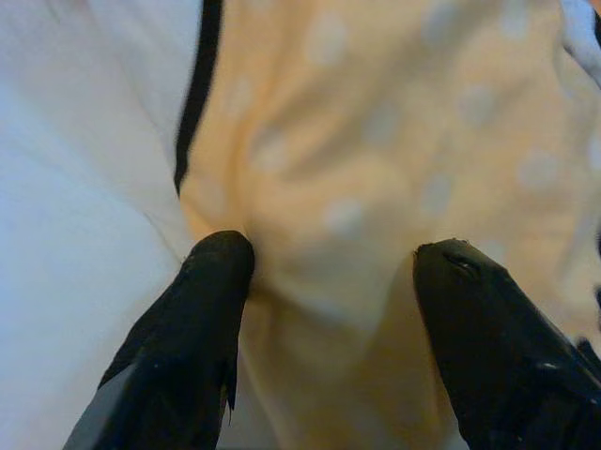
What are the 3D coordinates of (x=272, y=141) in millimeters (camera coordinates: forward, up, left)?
(95, 21, 7)

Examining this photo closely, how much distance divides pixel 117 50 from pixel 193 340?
0.12 metres

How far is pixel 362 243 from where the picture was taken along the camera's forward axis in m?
0.09

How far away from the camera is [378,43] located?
8.9 centimetres

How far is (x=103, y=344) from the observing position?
0.10 metres

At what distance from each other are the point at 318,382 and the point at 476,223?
60 mm

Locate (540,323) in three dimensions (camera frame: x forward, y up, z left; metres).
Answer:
(0.064, -0.016, -0.040)

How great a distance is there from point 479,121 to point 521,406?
2.93 inches

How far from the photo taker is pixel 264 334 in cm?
9.6

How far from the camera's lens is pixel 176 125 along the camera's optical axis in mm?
118

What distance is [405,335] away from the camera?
9.6 centimetres

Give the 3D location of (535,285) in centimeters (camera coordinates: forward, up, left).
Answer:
(10.4, -1.6, -6.4)

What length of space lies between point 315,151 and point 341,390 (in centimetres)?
5.9

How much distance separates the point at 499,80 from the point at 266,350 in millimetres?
97

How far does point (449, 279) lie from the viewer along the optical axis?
0.08 meters

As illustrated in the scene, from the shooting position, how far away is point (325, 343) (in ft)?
0.31

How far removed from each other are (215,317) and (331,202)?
0.04 meters

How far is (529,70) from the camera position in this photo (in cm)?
10.8
